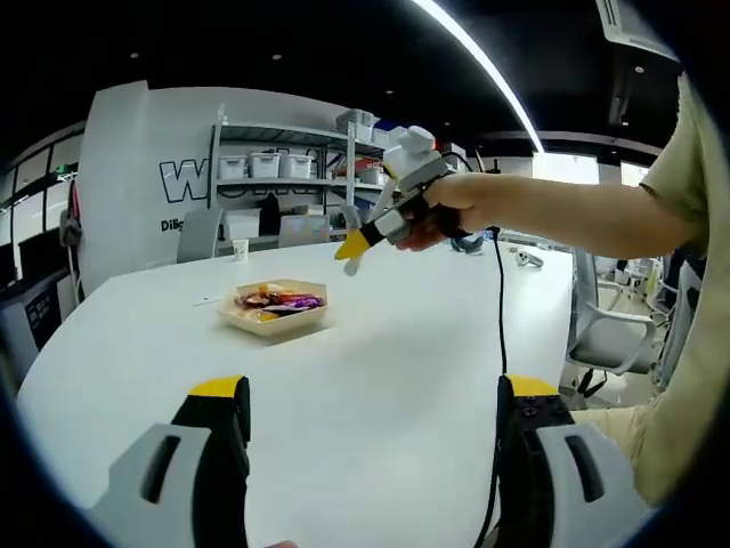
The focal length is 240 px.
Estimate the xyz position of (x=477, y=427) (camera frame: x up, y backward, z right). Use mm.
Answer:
(-140, -171, 98)

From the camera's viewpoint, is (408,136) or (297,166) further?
(297,166)

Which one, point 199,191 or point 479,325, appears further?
point 199,191

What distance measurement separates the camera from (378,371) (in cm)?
26.6

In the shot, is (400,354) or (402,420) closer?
(402,420)

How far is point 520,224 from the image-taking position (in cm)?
24.0

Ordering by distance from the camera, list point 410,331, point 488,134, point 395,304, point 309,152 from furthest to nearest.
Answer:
point 488,134
point 309,152
point 395,304
point 410,331

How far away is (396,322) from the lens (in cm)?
39.6

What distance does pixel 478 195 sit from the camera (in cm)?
24.9

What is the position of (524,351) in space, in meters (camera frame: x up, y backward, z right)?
(-0.112, -0.285, 0.223)

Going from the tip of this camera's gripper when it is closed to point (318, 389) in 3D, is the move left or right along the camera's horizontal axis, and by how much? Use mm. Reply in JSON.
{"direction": "left", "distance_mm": 52}

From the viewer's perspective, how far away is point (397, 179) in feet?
0.95

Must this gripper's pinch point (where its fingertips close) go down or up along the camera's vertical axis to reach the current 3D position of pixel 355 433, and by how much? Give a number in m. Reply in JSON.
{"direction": "down", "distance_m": 0.086}

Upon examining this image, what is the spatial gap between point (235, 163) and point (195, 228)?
0.86 meters

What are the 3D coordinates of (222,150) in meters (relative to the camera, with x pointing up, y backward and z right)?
(1.373, -2.049, -1.635)

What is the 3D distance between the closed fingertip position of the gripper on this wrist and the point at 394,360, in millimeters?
178

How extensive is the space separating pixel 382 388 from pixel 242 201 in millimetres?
2792

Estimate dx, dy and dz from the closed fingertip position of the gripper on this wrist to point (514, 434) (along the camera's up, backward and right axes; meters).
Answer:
(-0.006, 0.065, 0.054)

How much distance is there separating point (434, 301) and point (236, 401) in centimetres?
44.9

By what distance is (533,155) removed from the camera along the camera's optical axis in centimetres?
394.4

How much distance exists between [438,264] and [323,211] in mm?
2276

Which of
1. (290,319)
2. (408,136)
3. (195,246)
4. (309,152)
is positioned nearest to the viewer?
(408,136)

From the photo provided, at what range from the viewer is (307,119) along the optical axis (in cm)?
270.2

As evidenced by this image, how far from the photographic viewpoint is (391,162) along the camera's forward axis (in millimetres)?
284

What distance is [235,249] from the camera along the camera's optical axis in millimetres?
858

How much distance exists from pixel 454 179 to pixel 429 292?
1.062ft

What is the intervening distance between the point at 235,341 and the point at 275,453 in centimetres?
21.0
